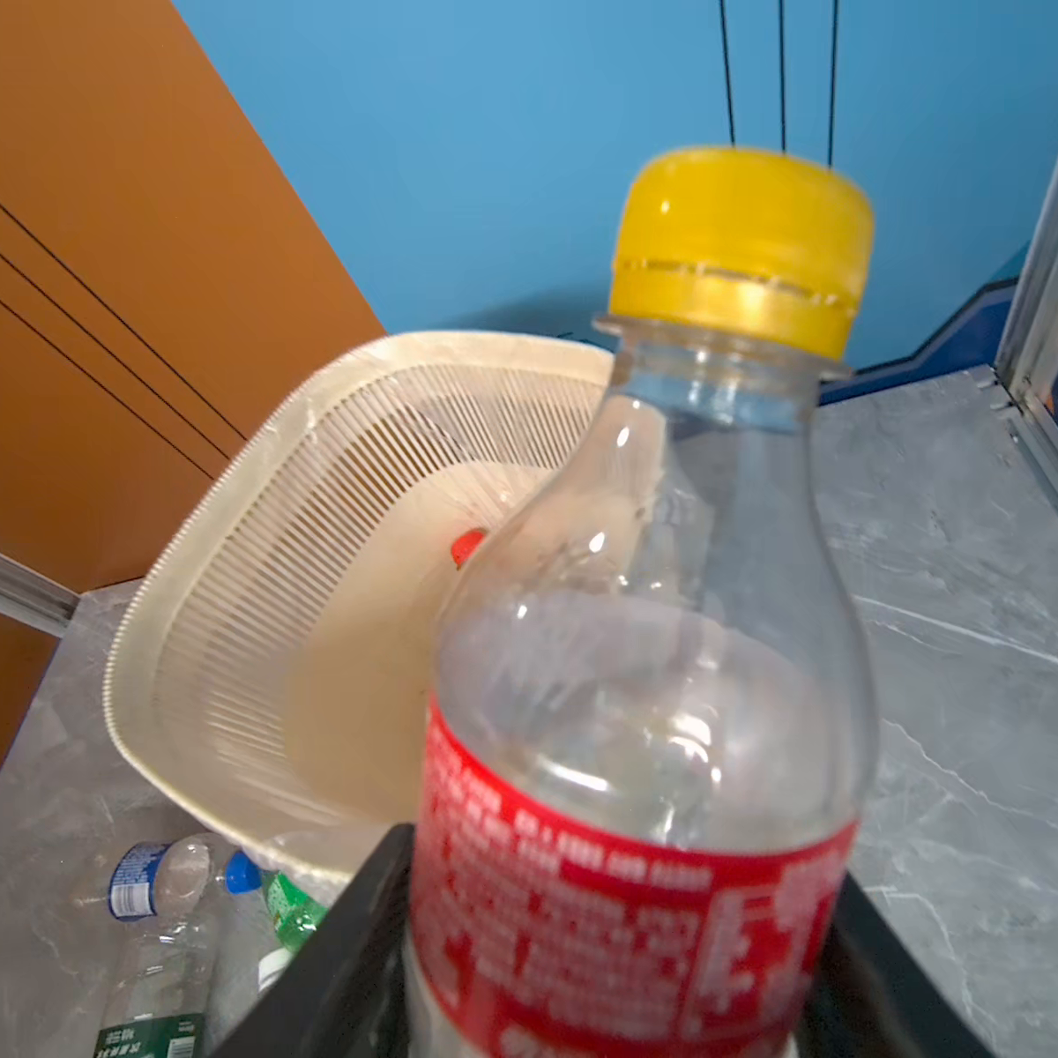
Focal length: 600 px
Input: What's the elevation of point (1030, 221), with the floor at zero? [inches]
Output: 5.1 in
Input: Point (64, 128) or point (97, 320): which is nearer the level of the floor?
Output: point (97, 320)
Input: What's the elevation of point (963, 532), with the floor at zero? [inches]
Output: 0.0 in
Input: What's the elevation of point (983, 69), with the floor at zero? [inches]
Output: 10.3 in
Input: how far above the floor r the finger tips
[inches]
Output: 15.5 in
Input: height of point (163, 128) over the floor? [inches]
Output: 15.5 in
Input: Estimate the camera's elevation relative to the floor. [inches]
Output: 19.5 in
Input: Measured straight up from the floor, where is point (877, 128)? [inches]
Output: 9.6 in
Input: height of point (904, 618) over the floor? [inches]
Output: 0.0 in
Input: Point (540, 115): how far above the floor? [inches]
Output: 12.8 in
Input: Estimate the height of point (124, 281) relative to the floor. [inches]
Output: 12.5 in
